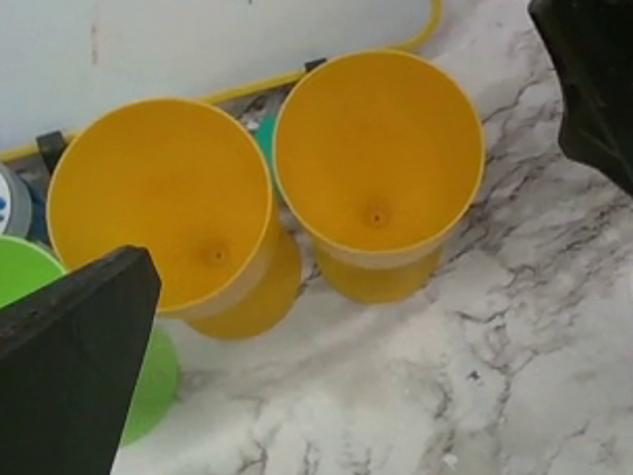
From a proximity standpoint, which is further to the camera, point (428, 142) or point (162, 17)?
point (162, 17)

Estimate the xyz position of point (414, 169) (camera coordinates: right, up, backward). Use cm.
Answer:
(4.8, 3.3, -39.3)

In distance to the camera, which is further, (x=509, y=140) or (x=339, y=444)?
(x=509, y=140)

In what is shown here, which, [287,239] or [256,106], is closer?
[287,239]

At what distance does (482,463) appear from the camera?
0.447 meters

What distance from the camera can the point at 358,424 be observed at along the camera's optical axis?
45.6 cm

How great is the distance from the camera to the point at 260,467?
455 millimetres

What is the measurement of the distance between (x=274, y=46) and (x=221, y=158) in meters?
0.124

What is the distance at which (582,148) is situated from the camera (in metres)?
0.366

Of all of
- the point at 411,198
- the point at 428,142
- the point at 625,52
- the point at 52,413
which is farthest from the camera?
the point at 411,198

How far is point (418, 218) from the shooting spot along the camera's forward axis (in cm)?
40.7

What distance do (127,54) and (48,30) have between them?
0.040 meters

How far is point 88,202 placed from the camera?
340mm

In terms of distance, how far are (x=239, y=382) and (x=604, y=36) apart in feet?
0.903

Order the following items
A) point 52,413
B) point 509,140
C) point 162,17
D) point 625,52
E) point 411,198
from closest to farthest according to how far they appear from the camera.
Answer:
point 52,413, point 625,52, point 411,198, point 162,17, point 509,140

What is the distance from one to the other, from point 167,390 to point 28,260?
0.165 meters

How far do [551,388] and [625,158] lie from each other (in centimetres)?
18.1

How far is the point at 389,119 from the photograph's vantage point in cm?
36.5

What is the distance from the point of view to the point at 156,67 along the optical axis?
45.6 cm

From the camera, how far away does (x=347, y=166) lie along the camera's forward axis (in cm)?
39.2

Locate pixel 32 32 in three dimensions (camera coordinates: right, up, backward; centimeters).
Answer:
(-14.6, 10.7, -43.5)

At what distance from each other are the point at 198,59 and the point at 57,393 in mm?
359

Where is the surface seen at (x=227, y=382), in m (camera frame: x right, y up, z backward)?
(-0.047, -0.079, -0.466)
